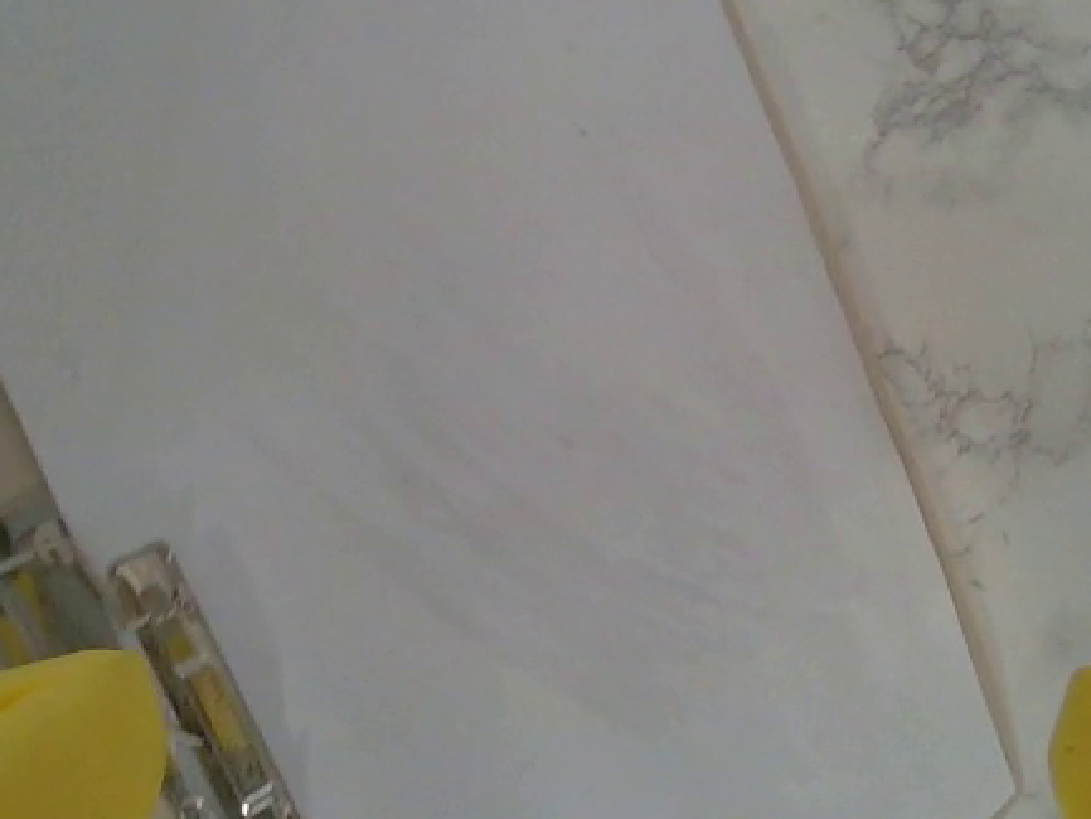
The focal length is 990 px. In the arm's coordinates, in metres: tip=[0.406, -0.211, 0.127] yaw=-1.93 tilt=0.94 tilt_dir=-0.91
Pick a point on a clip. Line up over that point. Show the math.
Clip: at (200, 737)
Where the gripper would land: (259, 674)
Gap right in the picture ≈ -0.010 m
Gap up in the picture ≈ -0.011 m
Picture right, in the arm's axes = (cos(yaw), sin(yaw)) = (cos(-1.93), sin(-1.93)) = (-0.352, -0.936)
Picture up, in the arm's axes = (-sin(yaw), cos(yaw)) = (0.936, -0.352)
Move = gap right × picture right + gap up × picture up = -0.010 × (-0.352, -0.936) + (-0.011) × (0.936, -0.352) = (-0.007, 0.013) m
New position = tip + move = (0.406, -0.211) + (-0.007, 0.013) = (0.399, -0.198) m
Distance to move = √((-0.007)² + 0.013²) = 0.015 m
Lined up before moving (within 0.02 m)? 0.015 < 0.02, so yes
